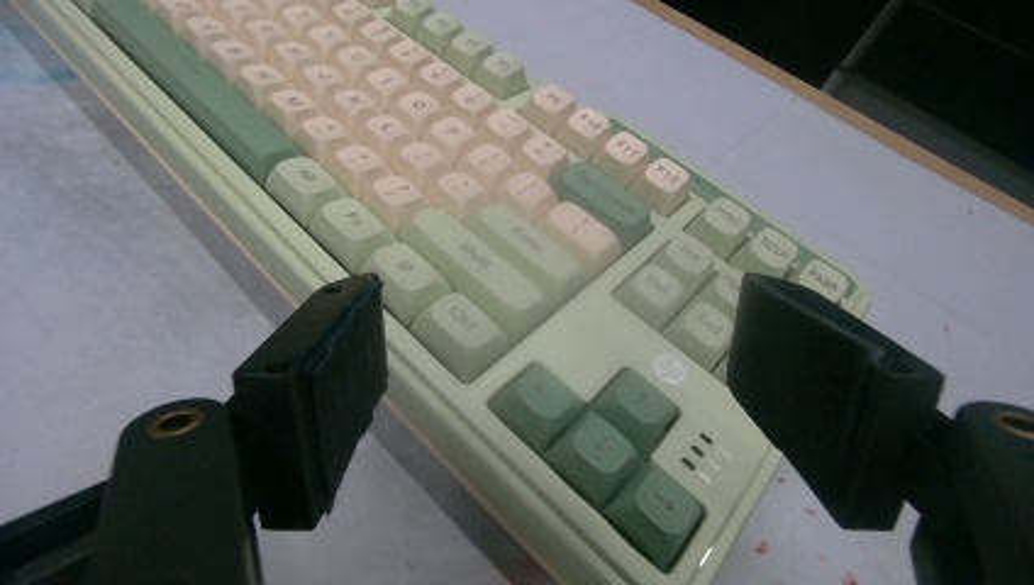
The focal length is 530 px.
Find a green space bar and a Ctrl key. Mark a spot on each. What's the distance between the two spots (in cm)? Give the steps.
Green space bar: at (237, 127), depth ≈ 17.3 cm
Ctrl key: at (462, 335), depth ≈ 14.0 cm
Offset across the image ≈ 10.1 cm
Depth offset = 17.3 - 14.0 = 3.3 cm
Total distance = √(offset across the image² + depth offset²) = √(10.1² + 3.3²) = 10.6 cm
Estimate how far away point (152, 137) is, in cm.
18.4
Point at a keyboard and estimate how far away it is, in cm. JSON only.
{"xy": [367, 140], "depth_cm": 18.6}
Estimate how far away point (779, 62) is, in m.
1.519
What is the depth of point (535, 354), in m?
0.149
